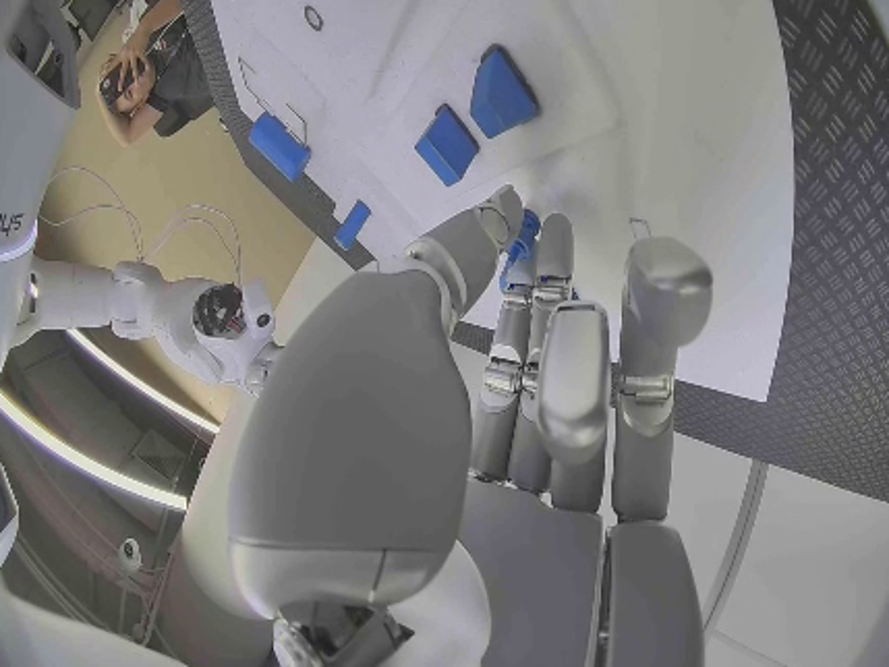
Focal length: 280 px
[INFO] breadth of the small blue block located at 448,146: 0.020 metres
